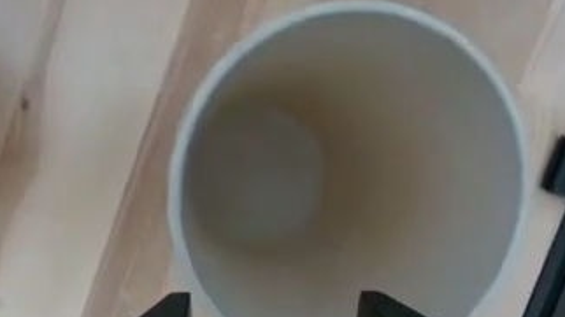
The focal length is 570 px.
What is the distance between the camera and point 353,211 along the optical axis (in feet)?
0.679

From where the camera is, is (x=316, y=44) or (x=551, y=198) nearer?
(x=316, y=44)

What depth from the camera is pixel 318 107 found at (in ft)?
0.687

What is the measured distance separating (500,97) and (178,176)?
7.1 centimetres

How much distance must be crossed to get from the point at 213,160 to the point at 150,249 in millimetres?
42

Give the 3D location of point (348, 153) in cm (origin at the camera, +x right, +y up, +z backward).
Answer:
(2.3, 0.1, -21.1)

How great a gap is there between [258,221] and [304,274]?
3.7 centimetres

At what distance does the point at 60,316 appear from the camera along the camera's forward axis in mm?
203

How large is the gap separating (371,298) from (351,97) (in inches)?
3.70

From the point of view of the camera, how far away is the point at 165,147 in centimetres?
21.4

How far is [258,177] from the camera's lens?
22.4 cm

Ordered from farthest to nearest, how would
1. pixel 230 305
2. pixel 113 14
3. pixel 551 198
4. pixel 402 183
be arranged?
pixel 551 198 > pixel 113 14 > pixel 402 183 > pixel 230 305

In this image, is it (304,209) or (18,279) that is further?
(304,209)

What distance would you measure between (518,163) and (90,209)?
14.5cm

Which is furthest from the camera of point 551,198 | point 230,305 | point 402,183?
point 551,198

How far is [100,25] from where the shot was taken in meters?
0.206

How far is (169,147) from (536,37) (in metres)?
0.161

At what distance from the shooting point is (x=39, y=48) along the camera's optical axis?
0.658 ft

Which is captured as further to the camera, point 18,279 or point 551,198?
point 551,198

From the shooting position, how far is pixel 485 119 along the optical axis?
13.7 centimetres

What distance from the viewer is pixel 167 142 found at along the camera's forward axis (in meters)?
0.214

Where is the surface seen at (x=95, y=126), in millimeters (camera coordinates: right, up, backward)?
(-69, 12, -206)

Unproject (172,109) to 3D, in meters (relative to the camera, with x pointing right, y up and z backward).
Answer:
(-0.042, 0.018, -0.214)
